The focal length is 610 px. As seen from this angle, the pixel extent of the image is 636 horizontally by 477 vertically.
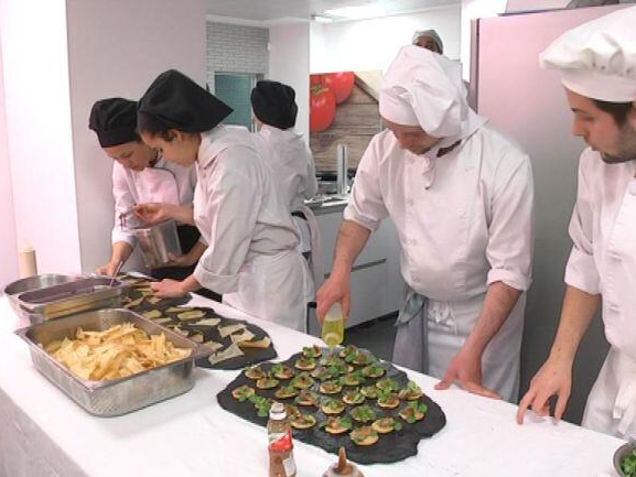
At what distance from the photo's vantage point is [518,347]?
197 cm

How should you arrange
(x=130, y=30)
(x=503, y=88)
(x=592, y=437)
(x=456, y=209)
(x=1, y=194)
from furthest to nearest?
(x=1, y=194), (x=130, y=30), (x=503, y=88), (x=456, y=209), (x=592, y=437)

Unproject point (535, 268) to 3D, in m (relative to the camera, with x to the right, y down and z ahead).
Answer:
(0.83, 0.11, 2.28)

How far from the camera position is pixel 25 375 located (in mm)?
1686

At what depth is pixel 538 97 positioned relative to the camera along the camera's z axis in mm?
2187

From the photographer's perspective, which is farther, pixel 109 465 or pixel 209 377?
pixel 209 377

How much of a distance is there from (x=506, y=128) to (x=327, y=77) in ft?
20.5

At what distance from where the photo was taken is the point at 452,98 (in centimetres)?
163

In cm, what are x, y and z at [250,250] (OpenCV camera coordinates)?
(-24, 4, 224)

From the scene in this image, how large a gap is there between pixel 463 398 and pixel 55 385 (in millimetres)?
1018

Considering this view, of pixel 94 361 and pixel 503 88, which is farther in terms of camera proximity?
pixel 503 88

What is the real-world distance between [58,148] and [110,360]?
1.59 m

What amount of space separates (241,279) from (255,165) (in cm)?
42

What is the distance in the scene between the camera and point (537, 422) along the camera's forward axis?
130 centimetres

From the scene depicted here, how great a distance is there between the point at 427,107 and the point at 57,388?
119 centimetres

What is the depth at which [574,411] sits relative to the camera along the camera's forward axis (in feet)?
7.33

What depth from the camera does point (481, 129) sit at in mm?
1800

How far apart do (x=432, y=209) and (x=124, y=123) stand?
123 centimetres

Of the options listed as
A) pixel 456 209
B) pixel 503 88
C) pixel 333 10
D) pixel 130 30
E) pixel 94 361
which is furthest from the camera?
pixel 333 10

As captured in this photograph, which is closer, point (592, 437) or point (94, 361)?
point (592, 437)

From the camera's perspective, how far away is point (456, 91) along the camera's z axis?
1665 mm

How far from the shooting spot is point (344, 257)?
6.74ft

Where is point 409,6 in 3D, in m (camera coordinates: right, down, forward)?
(1.10, -2.78, 7.26)
